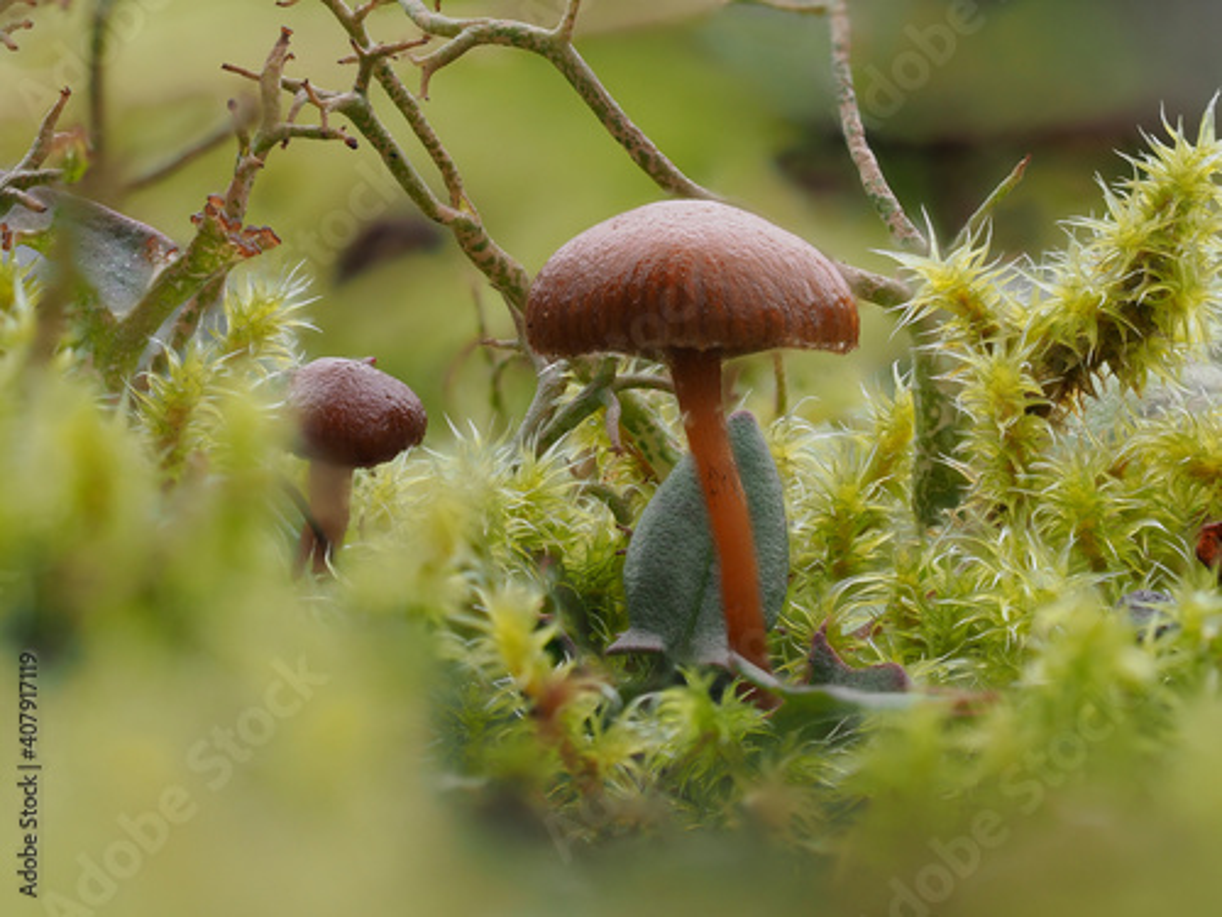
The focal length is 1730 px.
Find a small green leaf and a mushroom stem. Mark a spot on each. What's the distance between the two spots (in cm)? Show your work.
Small green leaf: pixel (692, 558), depth ≈ 11.5 cm
Mushroom stem: pixel (722, 500), depth ≈ 11.5 cm
Gap across the image ≈ 0.4 cm
Depth gap = 11.5 - 11.5 = 0.0 cm
Distance = √(gap across the image² + depth gap²) = √(0.4² + 0.0²) = 0.4 cm
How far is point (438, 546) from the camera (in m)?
0.093
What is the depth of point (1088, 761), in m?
0.087
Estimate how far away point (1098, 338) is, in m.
0.134
